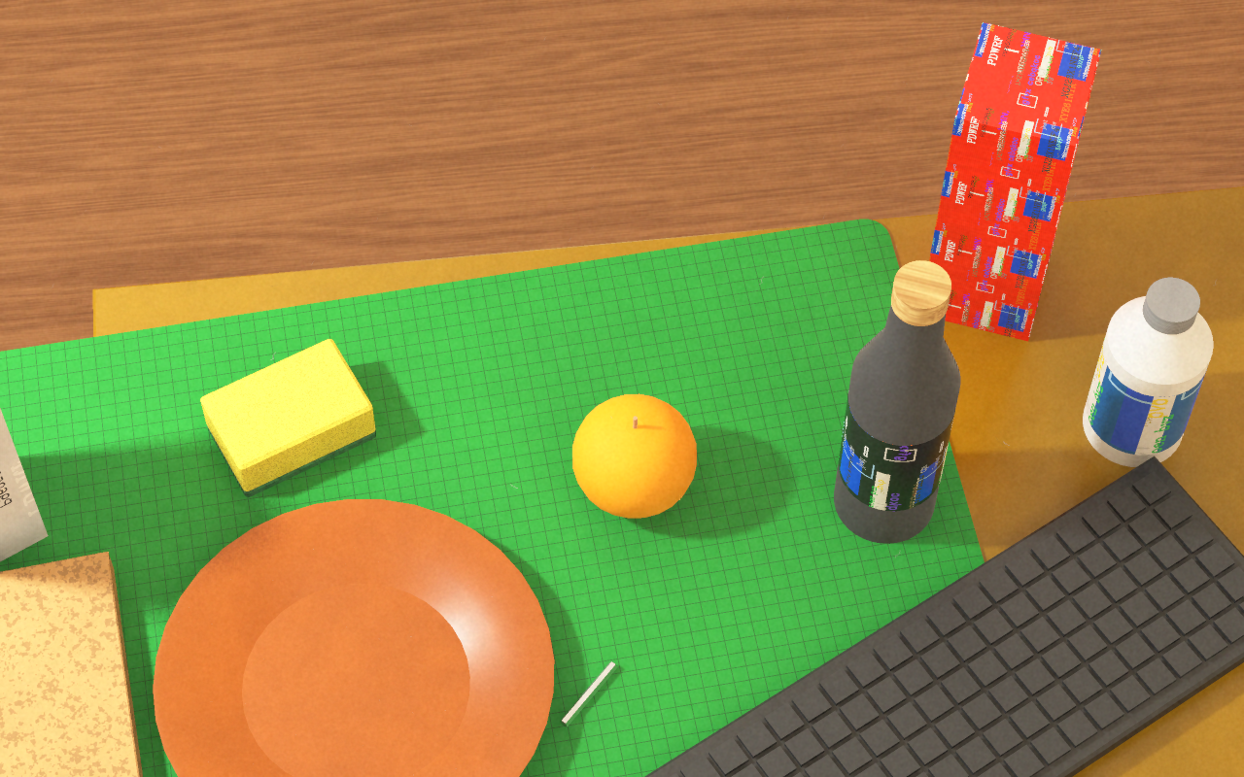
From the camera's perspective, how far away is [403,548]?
5.192 feet

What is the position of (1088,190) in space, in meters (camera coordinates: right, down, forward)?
(0.460, -0.195, 2.689)

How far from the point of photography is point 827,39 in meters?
2.785

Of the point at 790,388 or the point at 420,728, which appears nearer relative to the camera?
the point at 420,728

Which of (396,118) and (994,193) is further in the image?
(396,118)

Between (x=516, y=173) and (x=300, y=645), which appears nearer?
(x=300, y=645)

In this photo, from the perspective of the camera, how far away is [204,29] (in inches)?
109.78

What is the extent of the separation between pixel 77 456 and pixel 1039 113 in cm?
60.0

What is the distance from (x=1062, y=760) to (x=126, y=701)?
52.1cm

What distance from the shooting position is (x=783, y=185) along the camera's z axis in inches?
105.91

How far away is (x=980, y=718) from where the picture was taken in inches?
59.95

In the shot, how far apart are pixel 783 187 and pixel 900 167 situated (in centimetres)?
11.9

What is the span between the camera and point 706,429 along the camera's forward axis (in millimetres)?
1638

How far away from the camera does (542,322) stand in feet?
5.502

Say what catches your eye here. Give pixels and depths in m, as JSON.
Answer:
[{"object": "bottle", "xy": [1149, 375], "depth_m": 1.545}, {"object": "box", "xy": [1009, 175], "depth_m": 1.539}]

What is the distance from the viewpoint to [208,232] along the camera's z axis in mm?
2659

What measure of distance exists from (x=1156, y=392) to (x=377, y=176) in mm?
1281

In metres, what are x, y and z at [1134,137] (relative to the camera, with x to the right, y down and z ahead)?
(0.512, -0.251, 2.723)
